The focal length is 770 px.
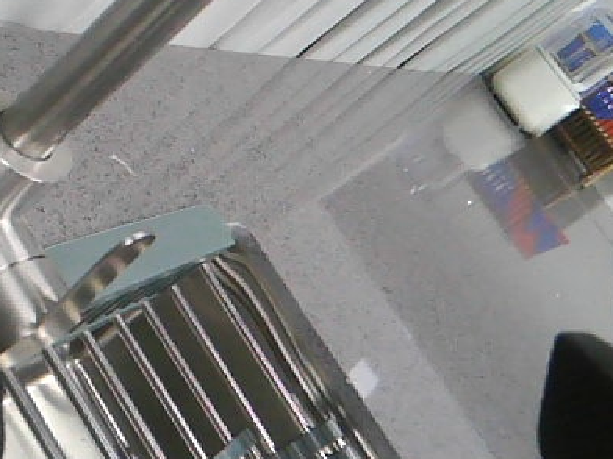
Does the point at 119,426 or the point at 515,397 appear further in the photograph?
the point at 515,397

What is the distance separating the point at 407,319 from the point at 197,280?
0.919 feet

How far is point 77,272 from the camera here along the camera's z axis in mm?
408

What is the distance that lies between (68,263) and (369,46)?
0.785 meters

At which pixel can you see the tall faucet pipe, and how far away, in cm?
(157, 8), 25.5 cm

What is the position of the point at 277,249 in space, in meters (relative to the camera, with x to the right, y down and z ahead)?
(-0.023, 0.015, 0.611)

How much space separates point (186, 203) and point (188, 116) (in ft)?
0.351

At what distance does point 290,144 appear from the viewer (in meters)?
0.757

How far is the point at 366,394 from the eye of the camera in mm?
594

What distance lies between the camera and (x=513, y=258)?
1.214 metres

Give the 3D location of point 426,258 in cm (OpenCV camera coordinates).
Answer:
(13.6, 3.3, 88.9)

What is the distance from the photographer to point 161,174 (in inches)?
21.11

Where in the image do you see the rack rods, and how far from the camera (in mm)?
(219, 431), 472 mm

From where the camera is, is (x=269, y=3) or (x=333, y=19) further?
(x=333, y=19)

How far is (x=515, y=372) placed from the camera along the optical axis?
902mm

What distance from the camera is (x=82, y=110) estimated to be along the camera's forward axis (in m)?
0.278

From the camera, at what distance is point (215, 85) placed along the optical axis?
692 mm

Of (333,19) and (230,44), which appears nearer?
(230,44)

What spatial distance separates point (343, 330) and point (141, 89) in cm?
24.7
